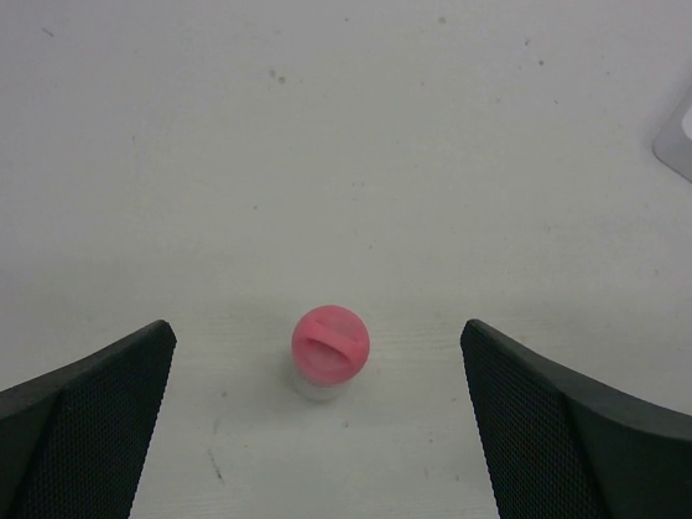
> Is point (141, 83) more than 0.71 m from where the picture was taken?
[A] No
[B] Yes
[A] No
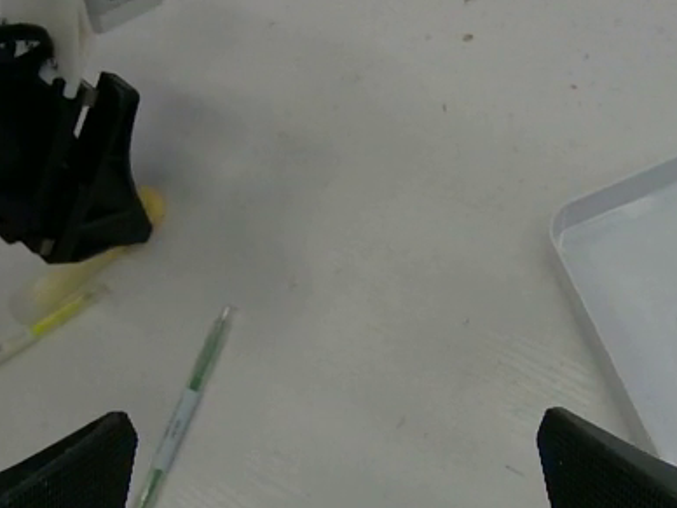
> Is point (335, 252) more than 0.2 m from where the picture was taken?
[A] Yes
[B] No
[A] Yes
